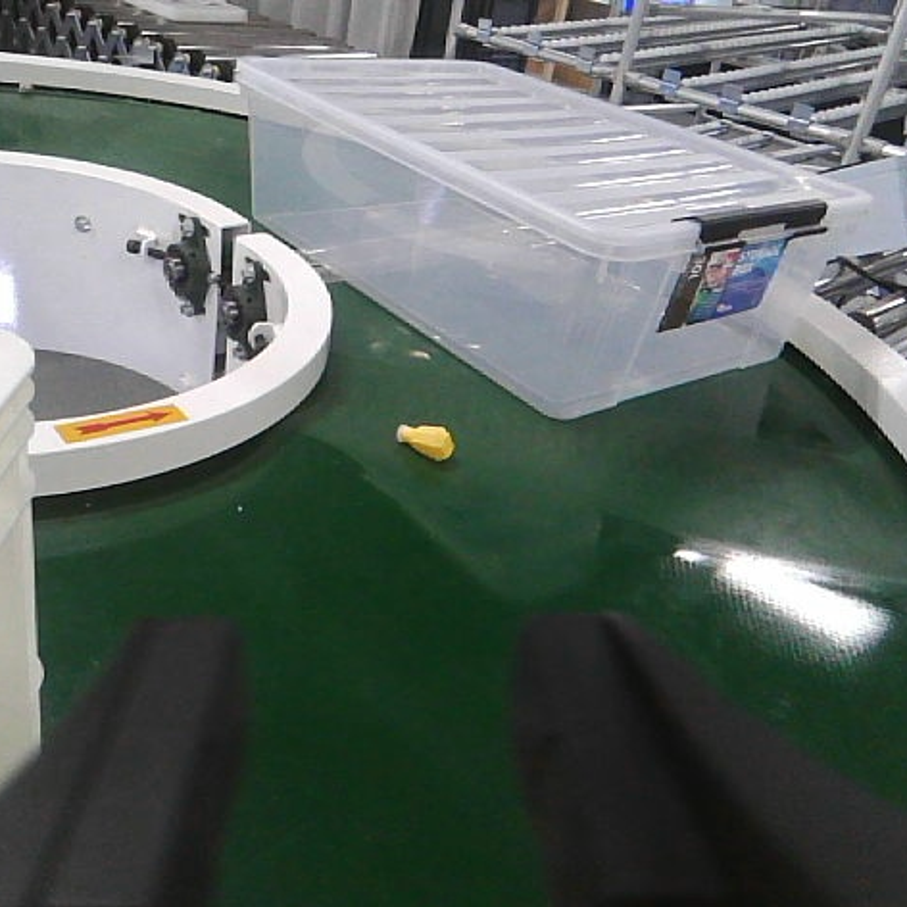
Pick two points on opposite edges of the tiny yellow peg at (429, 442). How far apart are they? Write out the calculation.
True size ~ 3.9 cm
Opposite edges: (402, 442), (452, 442)
Size in the image = 452 - 402 = 50 px
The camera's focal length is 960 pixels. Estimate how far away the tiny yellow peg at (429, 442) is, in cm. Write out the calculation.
Distance = focal length * true size / size in the image = 960 * 3.9 / 50 = 74.9 cm
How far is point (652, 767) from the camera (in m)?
0.093
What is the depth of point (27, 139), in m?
1.273
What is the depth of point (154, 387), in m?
1.053
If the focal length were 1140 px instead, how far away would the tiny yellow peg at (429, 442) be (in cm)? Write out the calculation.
Distance = focal length * true size / size in the image = 1140 * 3.9 / 50 = 88.9 cm
